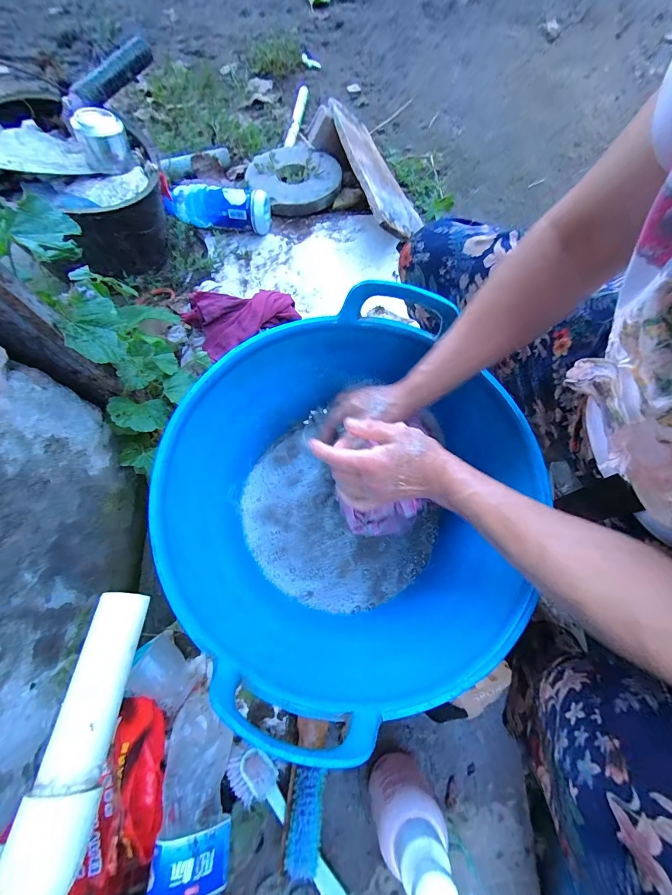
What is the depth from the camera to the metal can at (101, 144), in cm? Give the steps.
Edge pixels: (85, 107), (121, 174)
Physical size parallel to the image plane ≈ 11.1 cm
Size in the image = √((121 - 85)² + (174 - 107)²) = 76 px
Focal length ≈ 340 px
Depth = focal length × physical size / size in the image = 340 × 11.1 / 76 = 49.7 cm
